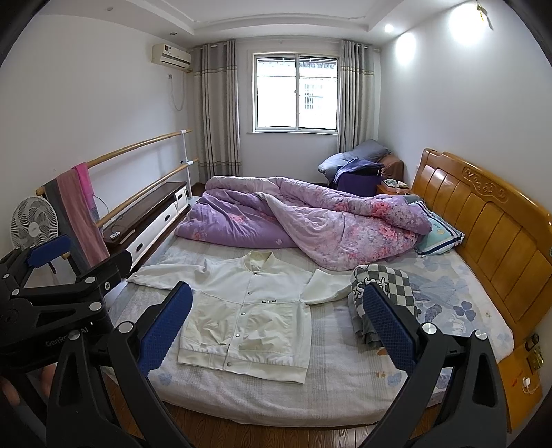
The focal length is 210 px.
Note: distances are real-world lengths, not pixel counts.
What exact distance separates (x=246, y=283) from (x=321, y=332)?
0.418m

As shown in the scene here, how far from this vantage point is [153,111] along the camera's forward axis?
213.7cm

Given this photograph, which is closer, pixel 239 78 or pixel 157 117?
pixel 157 117

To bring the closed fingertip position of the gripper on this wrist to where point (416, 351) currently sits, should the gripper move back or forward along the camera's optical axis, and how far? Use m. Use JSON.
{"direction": "back", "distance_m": 0.055}

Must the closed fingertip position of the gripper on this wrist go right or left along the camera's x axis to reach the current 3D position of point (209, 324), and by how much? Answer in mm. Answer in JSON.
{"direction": "left", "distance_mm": 265}

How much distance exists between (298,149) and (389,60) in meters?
2.136

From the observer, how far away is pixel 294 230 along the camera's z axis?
3.996ft

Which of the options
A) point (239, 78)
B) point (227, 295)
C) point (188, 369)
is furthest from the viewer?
point (239, 78)

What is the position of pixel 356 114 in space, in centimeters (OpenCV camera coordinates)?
(125.5, -170.2, 283.1)

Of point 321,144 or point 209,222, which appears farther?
point 321,144

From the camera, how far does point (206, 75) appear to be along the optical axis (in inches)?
105.20

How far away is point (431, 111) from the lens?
144.9 cm

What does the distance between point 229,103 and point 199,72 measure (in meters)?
0.824

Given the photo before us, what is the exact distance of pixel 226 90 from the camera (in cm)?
280.6

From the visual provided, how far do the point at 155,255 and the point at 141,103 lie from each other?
200.0cm

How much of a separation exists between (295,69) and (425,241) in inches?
123.78

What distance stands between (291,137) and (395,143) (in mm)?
1619

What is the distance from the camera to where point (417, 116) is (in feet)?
5.717

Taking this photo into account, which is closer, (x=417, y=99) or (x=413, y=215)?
(x=413, y=215)

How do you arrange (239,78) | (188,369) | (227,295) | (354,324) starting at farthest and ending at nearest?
(239,78) > (227,295) > (354,324) > (188,369)

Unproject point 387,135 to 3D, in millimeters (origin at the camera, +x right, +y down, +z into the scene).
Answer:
(1639, -1285, 2611)

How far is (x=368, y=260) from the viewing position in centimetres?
104.6

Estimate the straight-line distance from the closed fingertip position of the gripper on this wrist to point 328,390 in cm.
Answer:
65.7

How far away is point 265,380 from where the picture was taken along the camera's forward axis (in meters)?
0.554

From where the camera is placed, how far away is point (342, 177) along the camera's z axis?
7.771 ft

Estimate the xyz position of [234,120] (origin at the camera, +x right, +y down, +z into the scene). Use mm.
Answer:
(-663, -1643, 3057)

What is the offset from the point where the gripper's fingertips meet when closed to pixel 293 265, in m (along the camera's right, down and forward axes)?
(0.092, 0.184, 0.971)
